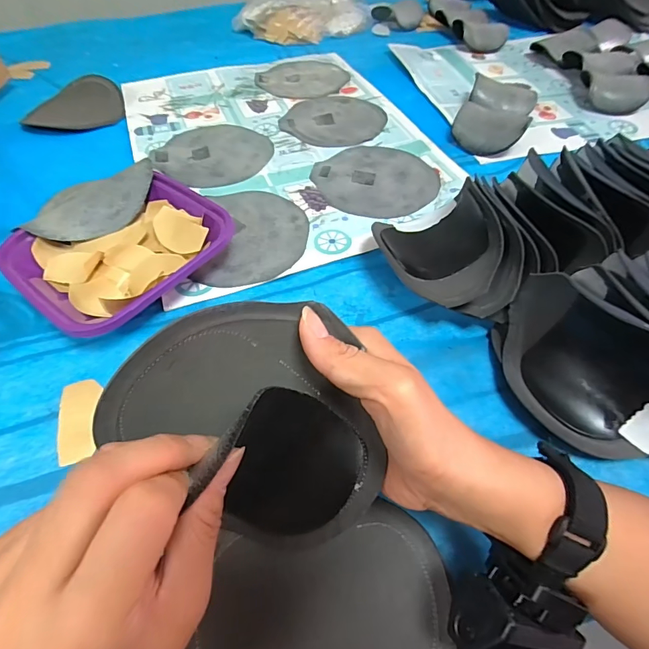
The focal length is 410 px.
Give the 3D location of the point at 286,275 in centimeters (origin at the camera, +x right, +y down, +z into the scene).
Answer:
(-3.8, -5.0, 42.1)

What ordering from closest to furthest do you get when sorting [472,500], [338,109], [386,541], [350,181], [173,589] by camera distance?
1. [173,589]
2. [472,500]
3. [386,541]
4. [350,181]
5. [338,109]

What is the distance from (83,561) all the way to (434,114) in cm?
67.8

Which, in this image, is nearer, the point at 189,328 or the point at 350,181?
the point at 189,328

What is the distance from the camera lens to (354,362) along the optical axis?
0.18 m

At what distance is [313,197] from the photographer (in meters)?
0.50

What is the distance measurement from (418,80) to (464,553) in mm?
706

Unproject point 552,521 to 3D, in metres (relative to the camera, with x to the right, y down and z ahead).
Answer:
(0.107, 0.093, 0.193)

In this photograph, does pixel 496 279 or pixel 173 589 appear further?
pixel 496 279

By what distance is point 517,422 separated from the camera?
1.052ft

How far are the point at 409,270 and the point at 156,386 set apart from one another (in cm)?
24.3

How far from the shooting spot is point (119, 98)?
25.75 inches

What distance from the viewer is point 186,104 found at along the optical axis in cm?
65.8

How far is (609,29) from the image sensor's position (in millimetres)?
812

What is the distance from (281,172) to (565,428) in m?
0.43

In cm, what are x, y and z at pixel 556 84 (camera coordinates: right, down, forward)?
(40.2, -41.6, 69.8)

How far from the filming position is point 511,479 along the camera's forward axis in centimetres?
18.9

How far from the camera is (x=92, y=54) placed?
2.678ft

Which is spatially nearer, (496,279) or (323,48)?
(496,279)

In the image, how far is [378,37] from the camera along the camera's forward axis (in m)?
0.85

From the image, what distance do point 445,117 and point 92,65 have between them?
2.193ft

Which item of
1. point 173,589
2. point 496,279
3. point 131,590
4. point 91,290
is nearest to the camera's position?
point 131,590

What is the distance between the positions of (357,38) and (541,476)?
93.1 cm
